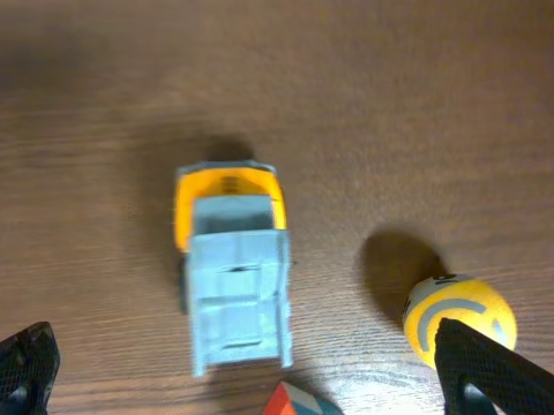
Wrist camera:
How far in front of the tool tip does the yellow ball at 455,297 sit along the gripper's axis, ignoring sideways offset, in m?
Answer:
Around 0.094 m to go.
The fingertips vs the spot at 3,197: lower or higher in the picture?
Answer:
In the picture, the fingertips appear lower than the spot at 3,197.
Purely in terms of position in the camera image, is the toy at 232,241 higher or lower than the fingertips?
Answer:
In the camera image, the toy at 232,241 appears higher than the fingertips.
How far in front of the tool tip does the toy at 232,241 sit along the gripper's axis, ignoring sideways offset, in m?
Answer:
Around 0.072 m to go.
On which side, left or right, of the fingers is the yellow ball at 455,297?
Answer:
For the yellow ball at 455,297, it's right.
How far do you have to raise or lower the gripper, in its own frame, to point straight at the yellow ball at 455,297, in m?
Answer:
Go 0.060 m down.
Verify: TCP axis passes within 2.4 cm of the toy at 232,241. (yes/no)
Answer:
yes
